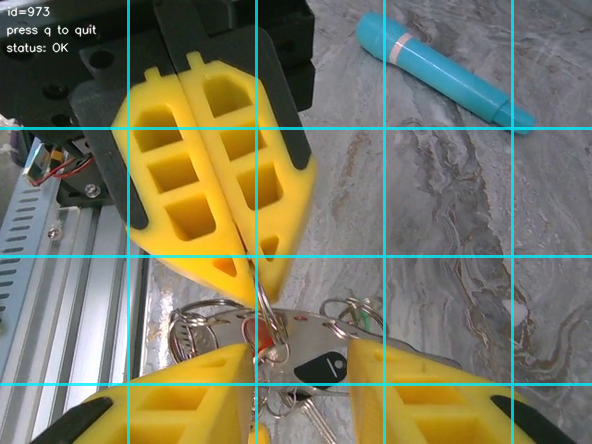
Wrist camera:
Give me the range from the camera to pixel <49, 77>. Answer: Around 99 mm.
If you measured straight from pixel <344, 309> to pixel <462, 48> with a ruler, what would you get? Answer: Around 397 mm.
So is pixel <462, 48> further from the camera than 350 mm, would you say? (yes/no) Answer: Yes.
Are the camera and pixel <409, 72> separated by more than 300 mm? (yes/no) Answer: Yes.
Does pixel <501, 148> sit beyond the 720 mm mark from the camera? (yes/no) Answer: No.
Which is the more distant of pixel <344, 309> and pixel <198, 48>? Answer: Pixel <344, 309>.
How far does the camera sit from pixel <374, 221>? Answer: Around 330 mm.
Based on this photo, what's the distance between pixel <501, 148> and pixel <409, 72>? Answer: Around 141 mm.
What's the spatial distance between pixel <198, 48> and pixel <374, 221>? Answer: Around 262 mm.
